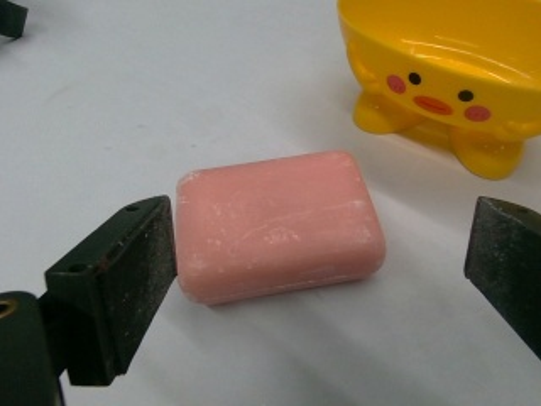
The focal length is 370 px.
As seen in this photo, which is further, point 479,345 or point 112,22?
point 112,22

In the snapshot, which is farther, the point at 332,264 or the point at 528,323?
the point at 332,264

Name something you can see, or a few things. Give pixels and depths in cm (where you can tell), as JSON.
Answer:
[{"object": "yellow bowl", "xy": [487, 71]}, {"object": "pink soap bar", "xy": [279, 224], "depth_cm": 13.5}]

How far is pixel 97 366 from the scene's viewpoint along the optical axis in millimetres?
68

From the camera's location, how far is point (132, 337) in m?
0.08

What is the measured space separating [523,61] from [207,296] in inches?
7.17

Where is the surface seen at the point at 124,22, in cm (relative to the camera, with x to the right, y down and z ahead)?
(-11.2, -13.9, 28.8)

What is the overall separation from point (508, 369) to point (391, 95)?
0.391ft

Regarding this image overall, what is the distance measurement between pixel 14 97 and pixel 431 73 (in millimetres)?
249

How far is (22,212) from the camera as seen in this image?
186 millimetres

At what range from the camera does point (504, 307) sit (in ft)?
0.27

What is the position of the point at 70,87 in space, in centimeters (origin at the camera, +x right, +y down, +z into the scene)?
(-12.9, -7.5, 24.4)

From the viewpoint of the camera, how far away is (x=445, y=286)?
0.14 meters

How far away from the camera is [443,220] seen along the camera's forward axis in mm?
163

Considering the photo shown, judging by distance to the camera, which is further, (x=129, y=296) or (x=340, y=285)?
(x=340, y=285)

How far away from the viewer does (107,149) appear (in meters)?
0.21

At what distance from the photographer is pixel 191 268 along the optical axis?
0.424ft

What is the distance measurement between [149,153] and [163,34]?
12.1 cm
